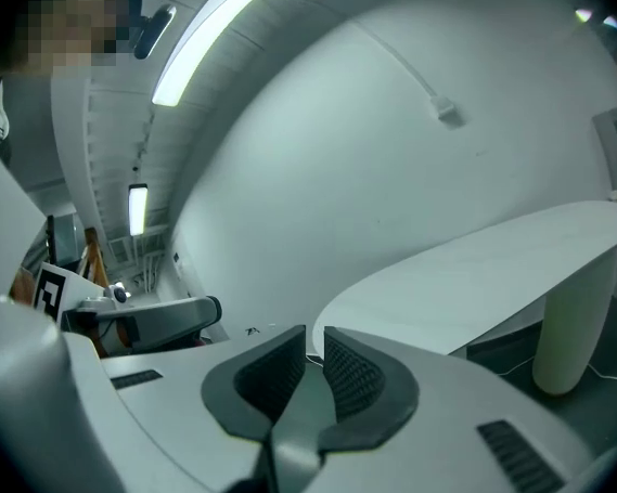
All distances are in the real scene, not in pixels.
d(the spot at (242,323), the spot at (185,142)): 207 cm
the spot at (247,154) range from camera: 105 cm
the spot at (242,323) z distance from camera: 174 cm
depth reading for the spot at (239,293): 157 cm
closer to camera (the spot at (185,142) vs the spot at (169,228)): the spot at (185,142)
